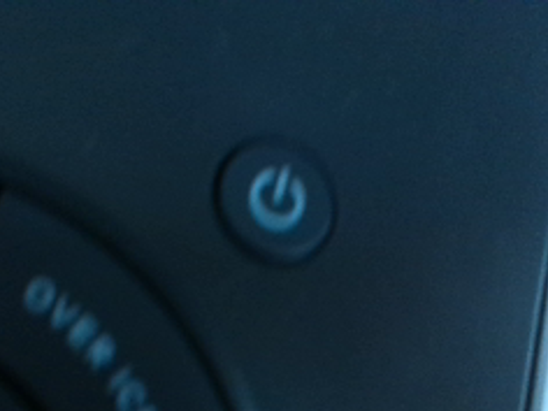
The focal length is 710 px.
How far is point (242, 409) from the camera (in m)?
0.061
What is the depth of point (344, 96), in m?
0.073
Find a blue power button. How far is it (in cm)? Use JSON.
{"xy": [275, 203], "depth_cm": 6.8}
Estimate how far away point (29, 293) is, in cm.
5.8
